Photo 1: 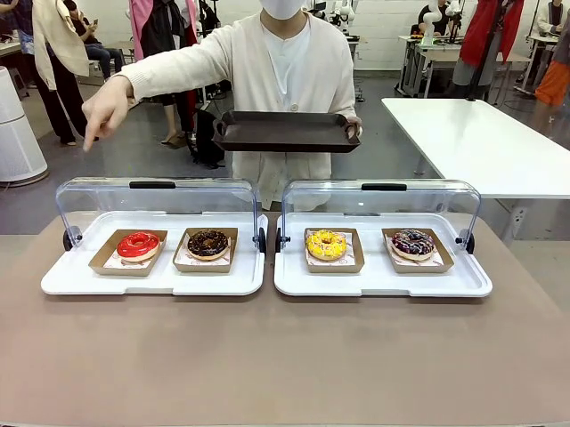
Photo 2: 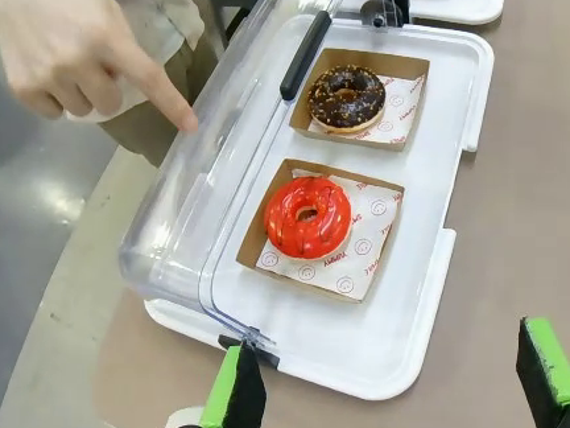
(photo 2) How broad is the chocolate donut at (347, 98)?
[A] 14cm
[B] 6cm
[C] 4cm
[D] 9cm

D

